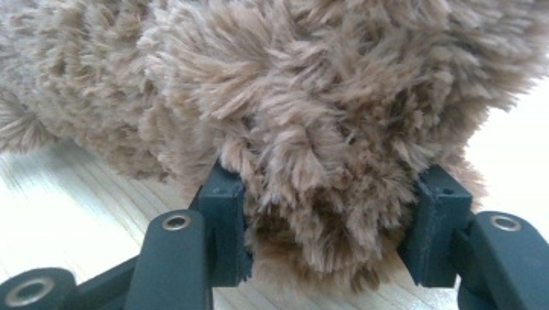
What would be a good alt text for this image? Close-up of a dark robotic gripper closing around a fuzzy brown plush on a light surface.
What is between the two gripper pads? Part of the fluffy brown object
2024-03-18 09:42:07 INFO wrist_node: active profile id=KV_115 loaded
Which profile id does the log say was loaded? The log says profile KV_115 was loaded.
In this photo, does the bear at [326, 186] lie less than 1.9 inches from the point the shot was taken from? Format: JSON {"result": false}
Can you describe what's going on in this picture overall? A dark two-fingered gripper is reaching in from the bottom of the view, with its pads on either side of part of something covered in fluffy brown fur, like a plush toy. It is resting on a pale surface with faint lines like wood grain. Bright light washes out parts of the background.
